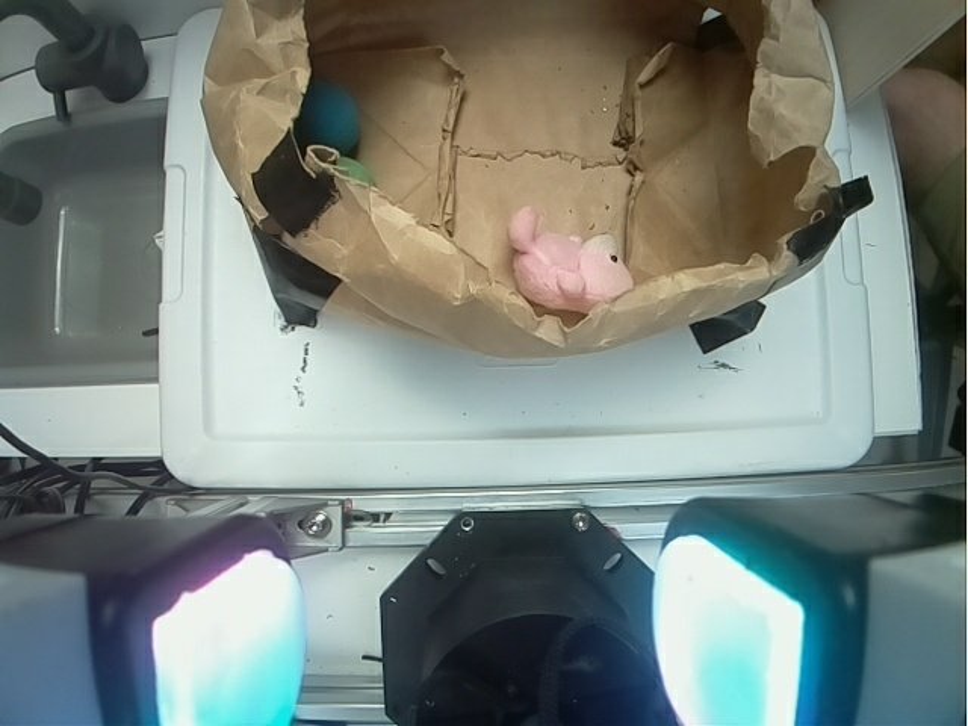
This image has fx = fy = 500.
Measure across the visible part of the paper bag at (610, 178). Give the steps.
Physical size: about 22.7 cm
Endpoints: (229, 178), (838, 178)
Apparent size = 838 - 229 = 609 px
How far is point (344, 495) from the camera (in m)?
0.28
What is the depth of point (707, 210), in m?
0.28
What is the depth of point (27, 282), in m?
0.31
